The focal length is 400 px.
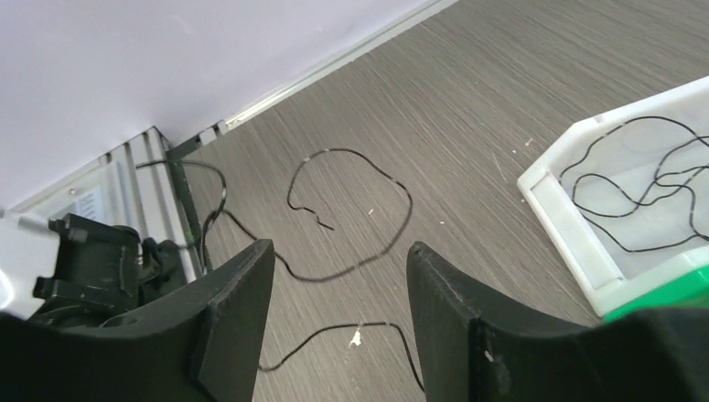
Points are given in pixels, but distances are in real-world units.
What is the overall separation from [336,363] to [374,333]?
3.9cm

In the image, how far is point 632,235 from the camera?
1.013 feet

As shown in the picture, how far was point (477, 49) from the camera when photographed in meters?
0.47

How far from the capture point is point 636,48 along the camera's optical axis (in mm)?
412

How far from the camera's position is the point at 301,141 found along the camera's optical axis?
1.529 feet

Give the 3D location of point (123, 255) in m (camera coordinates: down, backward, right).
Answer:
(0.040, -0.286, -0.170)

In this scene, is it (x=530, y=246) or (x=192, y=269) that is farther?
(x=192, y=269)

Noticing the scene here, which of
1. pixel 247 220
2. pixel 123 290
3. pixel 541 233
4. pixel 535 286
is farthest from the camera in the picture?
pixel 247 220

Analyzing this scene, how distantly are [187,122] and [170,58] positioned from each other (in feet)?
0.33

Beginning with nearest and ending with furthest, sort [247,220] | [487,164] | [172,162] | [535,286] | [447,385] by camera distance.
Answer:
[447,385], [535,286], [487,164], [247,220], [172,162]

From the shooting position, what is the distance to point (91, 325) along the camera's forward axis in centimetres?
25.3

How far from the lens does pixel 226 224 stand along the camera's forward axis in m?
0.43

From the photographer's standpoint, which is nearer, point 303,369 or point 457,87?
point 303,369

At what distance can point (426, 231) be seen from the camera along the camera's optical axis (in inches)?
14.27

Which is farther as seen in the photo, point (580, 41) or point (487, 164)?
point (580, 41)

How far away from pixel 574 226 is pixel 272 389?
26.7 centimetres

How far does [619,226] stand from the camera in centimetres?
31.5

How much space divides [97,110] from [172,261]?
25.4 centimetres

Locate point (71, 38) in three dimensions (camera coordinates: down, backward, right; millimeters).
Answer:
(-186, -439, -323)

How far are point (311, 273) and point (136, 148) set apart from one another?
13.56 inches

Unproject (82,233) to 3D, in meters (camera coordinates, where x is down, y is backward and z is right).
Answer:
(0.023, -0.267, -0.188)

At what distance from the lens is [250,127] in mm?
504

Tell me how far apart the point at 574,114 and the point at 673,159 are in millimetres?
92
